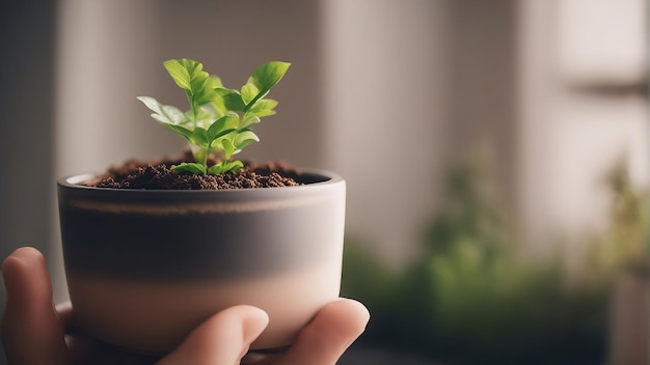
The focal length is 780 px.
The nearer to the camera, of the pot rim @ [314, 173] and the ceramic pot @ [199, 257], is the ceramic pot.
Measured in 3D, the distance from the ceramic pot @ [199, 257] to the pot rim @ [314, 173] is three inches.
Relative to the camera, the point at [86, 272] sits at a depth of eleven inches.
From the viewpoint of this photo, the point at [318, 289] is eleven inches away.
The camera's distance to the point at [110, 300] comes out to eleven inches.
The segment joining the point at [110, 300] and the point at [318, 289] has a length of three inches.
